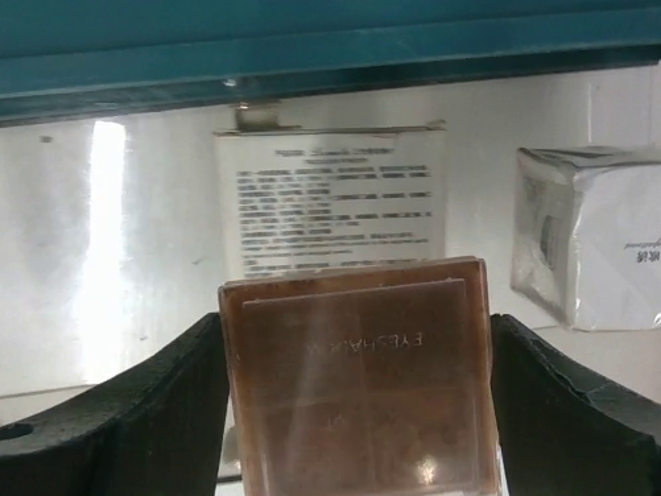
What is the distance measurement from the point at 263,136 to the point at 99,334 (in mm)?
186

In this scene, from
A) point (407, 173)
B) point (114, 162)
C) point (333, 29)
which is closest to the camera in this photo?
point (333, 29)

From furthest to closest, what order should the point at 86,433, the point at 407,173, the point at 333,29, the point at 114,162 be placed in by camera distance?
the point at 114,162, the point at 407,173, the point at 333,29, the point at 86,433

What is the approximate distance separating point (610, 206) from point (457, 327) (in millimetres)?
70

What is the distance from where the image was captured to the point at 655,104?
0.994ft

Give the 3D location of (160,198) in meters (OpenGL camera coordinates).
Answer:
(-0.088, 0.026, -0.306)

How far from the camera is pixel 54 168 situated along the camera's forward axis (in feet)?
0.985

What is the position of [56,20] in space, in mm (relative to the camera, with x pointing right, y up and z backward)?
(-60, 50, -131)

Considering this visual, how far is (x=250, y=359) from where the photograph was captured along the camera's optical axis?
0.462 feet

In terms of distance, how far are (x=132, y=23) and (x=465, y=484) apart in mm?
137

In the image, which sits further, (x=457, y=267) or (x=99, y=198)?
(x=99, y=198)

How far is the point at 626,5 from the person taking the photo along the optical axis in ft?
0.438

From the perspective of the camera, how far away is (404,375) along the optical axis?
0.467 ft

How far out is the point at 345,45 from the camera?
0.134 meters

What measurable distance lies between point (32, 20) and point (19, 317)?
0.230 meters

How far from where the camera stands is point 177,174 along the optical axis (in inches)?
11.94

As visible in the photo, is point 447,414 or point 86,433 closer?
point 86,433

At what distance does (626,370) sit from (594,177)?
22.0cm

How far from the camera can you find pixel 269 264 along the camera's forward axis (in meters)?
0.200

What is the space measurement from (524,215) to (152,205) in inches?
7.61

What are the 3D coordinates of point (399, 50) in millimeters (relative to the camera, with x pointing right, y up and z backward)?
(16, 46, -134)

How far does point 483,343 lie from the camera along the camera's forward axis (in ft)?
0.463

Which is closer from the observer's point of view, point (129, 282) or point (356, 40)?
point (356, 40)
